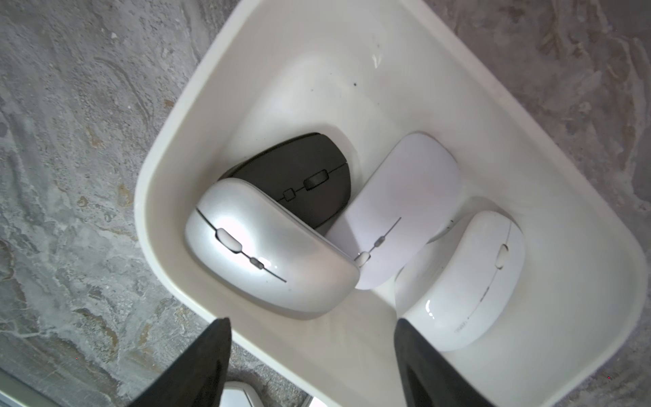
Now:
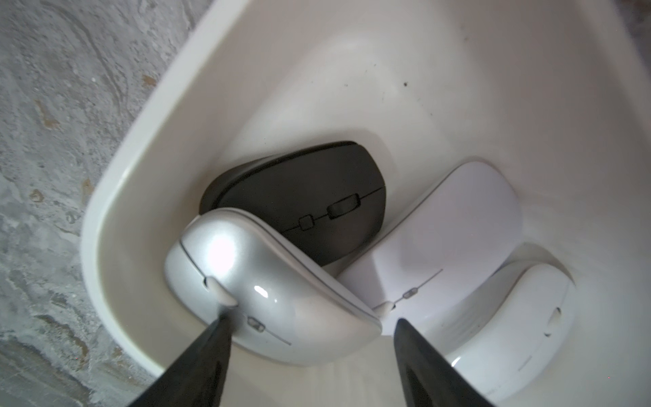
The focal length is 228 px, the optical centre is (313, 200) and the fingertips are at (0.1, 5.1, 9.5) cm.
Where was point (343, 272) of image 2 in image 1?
[326, 234]
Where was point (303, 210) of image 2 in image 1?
[286, 185]
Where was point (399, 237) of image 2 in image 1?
[363, 197]
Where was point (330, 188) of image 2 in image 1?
[304, 166]
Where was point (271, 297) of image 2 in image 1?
[268, 241]
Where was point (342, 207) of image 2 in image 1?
[315, 180]
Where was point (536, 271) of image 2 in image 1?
[481, 216]
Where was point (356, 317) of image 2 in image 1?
[337, 255]
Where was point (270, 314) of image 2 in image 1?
[267, 254]
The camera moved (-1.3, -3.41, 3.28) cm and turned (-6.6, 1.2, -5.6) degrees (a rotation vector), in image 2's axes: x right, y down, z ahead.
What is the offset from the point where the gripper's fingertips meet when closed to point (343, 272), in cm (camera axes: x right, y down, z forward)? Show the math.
Same point in image 1: (326, 234)
Lens distortion: small
Corrected for the turn = (326, 234) rotated by (6.6, -1.2, 5.6) degrees = (319, 208)
Disparity in y = 208 − 272 = -64 px
Pixels from centre = 208 − 200 = 8 px
Depth = (focal length × move down − pixels from centre × move ahead) ÷ disparity = (228 × (-3.41) − 8 × 3.28) ÷ (-64) = (-777.48 − 26.24) ÷ (-64) = -803.72 ÷ (-64) = 12.6 cm
Right of the camera ≈ 1.7 cm
Down from the camera ≈ 3.6 cm
From the fingertips = (right, down, depth) − fingertips = (1.7, 3.6, 12.6) − (0.1, 5.1, 9.5) = (1.6, -1.5, 3.1) cm
Is that point where the fingertips would close? no
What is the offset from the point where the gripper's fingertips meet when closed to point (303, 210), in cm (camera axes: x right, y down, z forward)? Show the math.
Same point in image 1: (286, 185)
Lens distortion: small
Corrected for the turn = (286, 185) rotated by (6.6, -1.2, 5.6) degrees = (284, 155)
Disparity in y = 155 − 210 = -55 px
Pixels from centre = 155 − 200 = -45 px
Depth = (focal length × move down − pixels from centre × move ahead) ÷ disparity = (228 × (-3.41) − (-45) × 3.28) ÷ (-55) = (-777.48 − (-147.6)) ÷ (-55) = -629.88 ÷ (-55) = 11.5 cm
Right of the camera = (x − centre x) × depth ÷ focal length = (303 − 313) × 11.5 ÷ 228 = -0.5 cm
Down from the camera = (y − centre y) × depth ÷ focal length = (210 − 200) × 11.5 ÷ 228 = 0.5 cm
From the fingertips = (right, down, depth) − fingertips = (-0.5, 0.5, 11.5) − (0.1, 5.1, 9.5) = (-0.6, -4.6, 2.0) cm
Is that point where the fingertips would close? no
